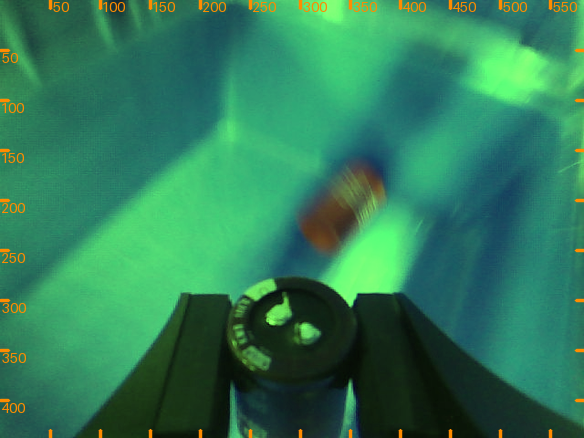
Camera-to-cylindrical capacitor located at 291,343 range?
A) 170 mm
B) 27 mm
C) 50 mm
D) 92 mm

D

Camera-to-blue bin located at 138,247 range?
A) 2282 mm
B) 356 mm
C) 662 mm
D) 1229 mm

B

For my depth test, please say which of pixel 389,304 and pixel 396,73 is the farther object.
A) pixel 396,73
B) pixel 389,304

A

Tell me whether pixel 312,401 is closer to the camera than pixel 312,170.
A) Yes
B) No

A

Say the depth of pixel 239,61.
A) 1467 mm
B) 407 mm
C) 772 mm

B

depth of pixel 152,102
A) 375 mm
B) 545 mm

A

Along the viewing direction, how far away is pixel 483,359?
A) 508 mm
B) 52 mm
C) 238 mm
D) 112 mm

C

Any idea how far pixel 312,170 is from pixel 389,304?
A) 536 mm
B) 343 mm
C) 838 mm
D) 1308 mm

B

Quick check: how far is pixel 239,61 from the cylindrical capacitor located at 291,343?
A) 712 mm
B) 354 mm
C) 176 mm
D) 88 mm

B

